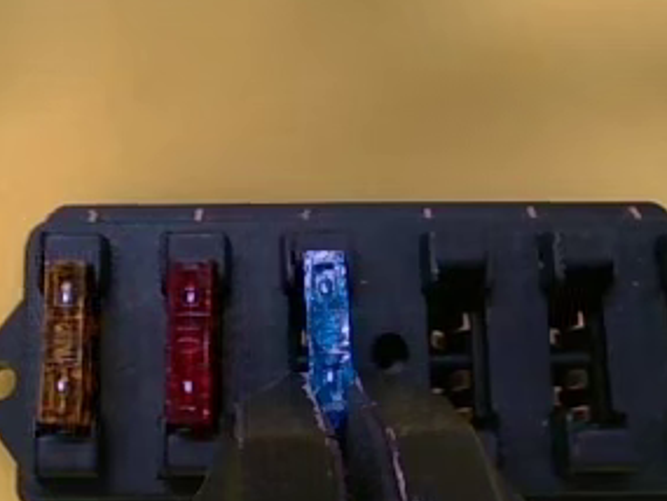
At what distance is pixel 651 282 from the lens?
0.119 metres

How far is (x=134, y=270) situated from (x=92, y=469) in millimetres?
25

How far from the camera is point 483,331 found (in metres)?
0.116

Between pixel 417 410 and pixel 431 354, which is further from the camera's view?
pixel 431 354

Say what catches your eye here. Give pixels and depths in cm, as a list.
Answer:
- box [370,378]: 10.2 cm
- blue fuse [321,305]: 10.9 cm
- orange fuse [64,340]: 10.7 cm
- red fuse [188,340]: 10.7 cm

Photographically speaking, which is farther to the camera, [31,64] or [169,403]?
[31,64]

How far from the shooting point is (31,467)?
10.7 cm

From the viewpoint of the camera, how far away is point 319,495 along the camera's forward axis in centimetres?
6.9

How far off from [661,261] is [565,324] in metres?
0.014

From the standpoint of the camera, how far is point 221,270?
112mm

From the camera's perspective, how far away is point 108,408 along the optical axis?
0.359 ft

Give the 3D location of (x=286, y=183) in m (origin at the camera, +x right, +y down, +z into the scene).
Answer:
(-0.008, -0.011, 0.151)

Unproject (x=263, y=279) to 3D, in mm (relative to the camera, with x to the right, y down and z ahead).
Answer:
(-9, 4, 115)

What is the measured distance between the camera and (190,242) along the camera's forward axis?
113 millimetres

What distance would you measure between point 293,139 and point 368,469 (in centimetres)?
8.1

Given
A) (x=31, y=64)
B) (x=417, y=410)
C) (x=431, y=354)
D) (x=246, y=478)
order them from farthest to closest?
1. (x=31, y=64)
2. (x=431, y=354)
3. (x=417, y=410)
4. (x=246, y=478)

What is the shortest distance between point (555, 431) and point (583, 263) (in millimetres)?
21

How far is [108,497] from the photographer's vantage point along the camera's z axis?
0.349 ft
